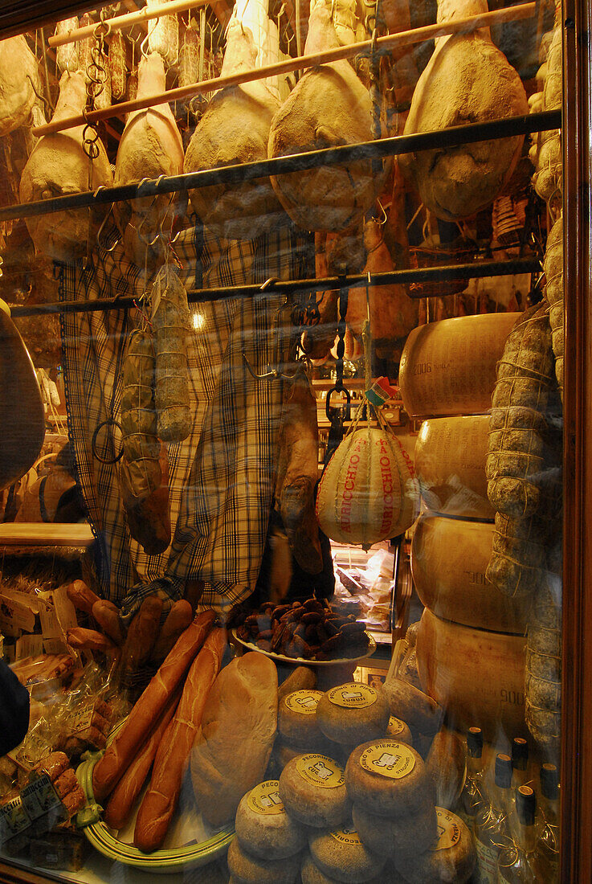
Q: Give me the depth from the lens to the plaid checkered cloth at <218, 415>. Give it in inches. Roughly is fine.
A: The depth is 66 in.
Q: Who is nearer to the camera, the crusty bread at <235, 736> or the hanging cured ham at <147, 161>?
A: Should be the crusty bread.
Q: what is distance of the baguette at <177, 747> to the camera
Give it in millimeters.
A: About 1244 mm.
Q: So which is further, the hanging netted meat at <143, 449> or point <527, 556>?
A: The hanging netted meat at <143, 449> is further away.
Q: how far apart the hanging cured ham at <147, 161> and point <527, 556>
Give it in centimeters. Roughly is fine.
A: I get 116 cm.
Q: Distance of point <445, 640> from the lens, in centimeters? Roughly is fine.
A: Approximately 125 cm.
